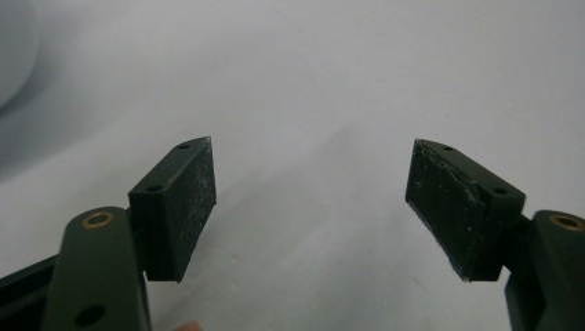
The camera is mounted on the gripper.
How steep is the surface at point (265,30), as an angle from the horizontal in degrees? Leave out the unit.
0
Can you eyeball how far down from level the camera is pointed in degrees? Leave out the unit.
66
